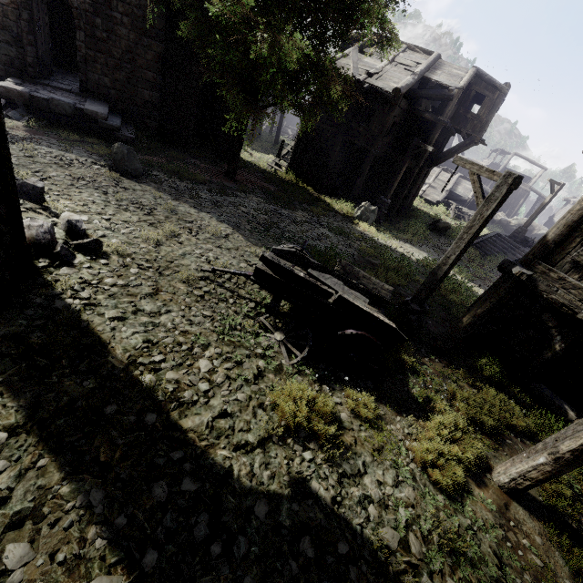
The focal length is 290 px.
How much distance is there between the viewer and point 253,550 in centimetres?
276

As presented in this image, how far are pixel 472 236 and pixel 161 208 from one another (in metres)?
8.28

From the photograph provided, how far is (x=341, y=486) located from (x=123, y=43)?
60.4 ft

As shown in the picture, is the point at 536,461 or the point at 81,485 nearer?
the point at 81,485

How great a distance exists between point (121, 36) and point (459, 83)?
17928 mm

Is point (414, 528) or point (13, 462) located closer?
point (13, 462)

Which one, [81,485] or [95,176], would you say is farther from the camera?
[95,176]

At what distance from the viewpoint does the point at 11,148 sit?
8.50 metres

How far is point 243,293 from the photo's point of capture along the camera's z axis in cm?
647

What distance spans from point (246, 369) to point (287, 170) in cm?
1844

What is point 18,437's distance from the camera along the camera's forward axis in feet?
9.09

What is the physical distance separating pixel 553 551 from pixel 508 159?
54087mm

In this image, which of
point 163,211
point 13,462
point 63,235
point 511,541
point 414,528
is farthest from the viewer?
point 163,211

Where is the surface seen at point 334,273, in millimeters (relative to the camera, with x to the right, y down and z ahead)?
(997, -409, 6719)

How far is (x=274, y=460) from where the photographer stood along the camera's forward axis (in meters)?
3.58

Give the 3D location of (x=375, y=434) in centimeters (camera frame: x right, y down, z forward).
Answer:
(131, 222, 454)

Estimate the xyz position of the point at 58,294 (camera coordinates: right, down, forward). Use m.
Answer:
(-3.51, 0.05, 4.40)

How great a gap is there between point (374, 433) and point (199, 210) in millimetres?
8288

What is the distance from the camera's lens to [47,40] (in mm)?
13070

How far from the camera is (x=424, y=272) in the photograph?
43.6ft

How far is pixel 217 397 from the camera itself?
4.00 meters

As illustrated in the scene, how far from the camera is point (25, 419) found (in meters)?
2.91

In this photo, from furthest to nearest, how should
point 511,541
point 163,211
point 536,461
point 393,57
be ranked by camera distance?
1. point 393,57
2. point 163,211
3. point 536,461
4. point 511,541
